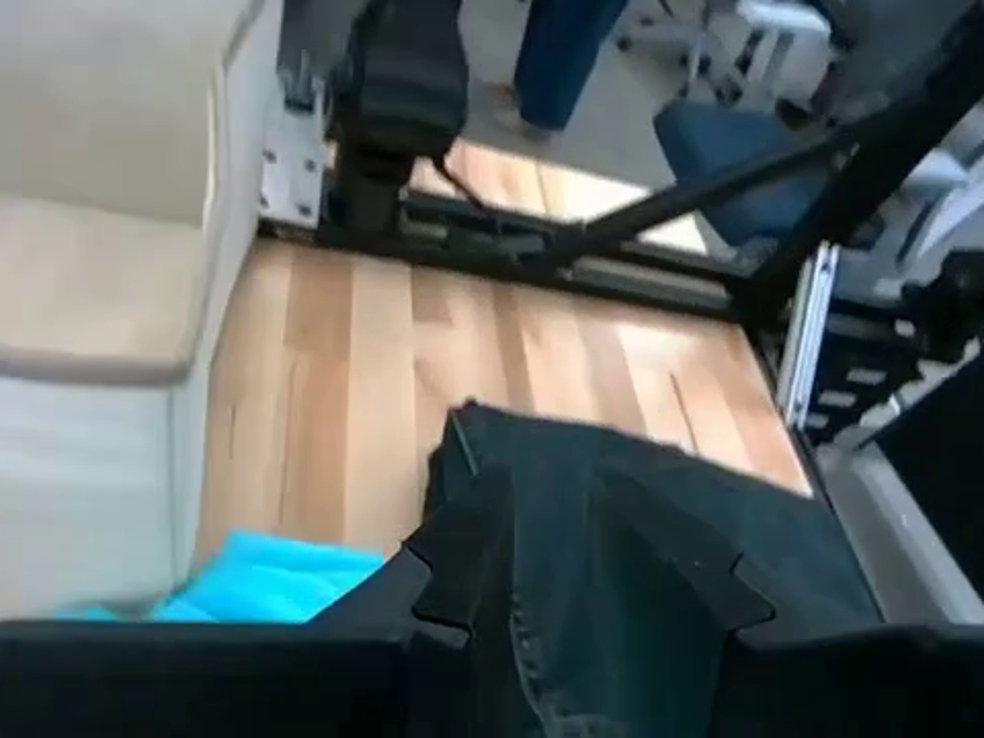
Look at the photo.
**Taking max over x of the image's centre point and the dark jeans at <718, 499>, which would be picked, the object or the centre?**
the object

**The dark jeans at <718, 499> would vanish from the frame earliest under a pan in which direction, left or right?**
left

